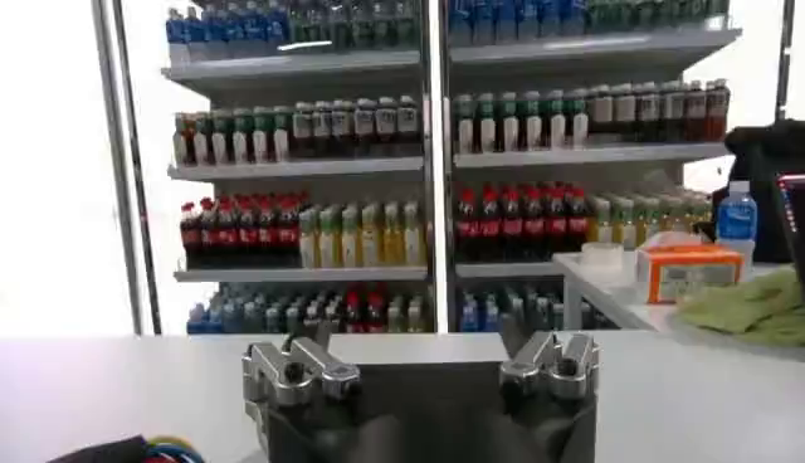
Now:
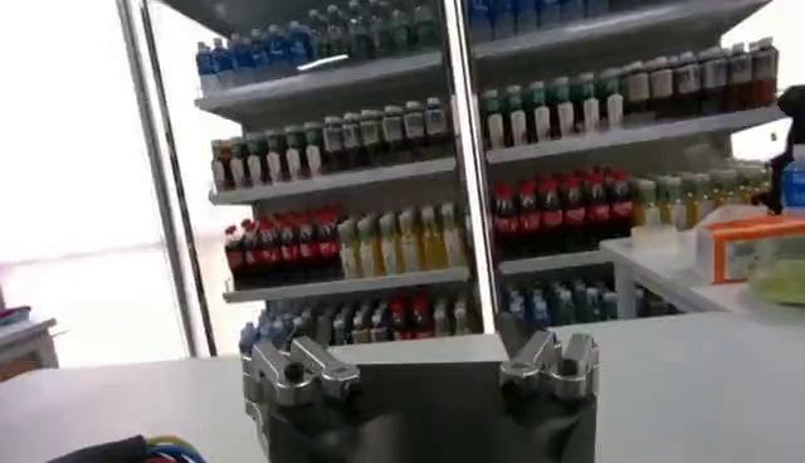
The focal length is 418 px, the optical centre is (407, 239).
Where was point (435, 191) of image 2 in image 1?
[400, 189]
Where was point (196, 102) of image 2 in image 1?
[163, 71]
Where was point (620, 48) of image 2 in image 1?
[591, 70]
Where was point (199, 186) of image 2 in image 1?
[159, 158]
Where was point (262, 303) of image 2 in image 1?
[215, 285]
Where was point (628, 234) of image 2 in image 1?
[579, 250]
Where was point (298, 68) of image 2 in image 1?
[273, 49]
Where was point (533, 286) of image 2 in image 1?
[488, 291]
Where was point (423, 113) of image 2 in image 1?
[395, 110]
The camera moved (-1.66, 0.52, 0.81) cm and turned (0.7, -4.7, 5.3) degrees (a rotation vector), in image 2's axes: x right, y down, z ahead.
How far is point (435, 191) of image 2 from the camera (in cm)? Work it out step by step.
Match in image 1: (400, 189)
Lens distortion: small
With the camera's turn undone = (400, 189) rotated by (-0.7, 4.7, -5.3) degrees = (430, 193)
Parallax in x = 430 - 435 = -5 px, too small to triangulate
Estimated depth ~ 169.8 cm
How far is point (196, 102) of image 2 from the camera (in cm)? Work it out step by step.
Match in image 1: (163, 71)
Lens distortion: small
With the camera's turn undone = (163, 71) rotated by (-0.7, 4.7, -5.3) degrees = (195, 105)
Parallax in y = 105 - 102 = 3 px, too small to triangulate
Estimated depth ~ 151.0 cm
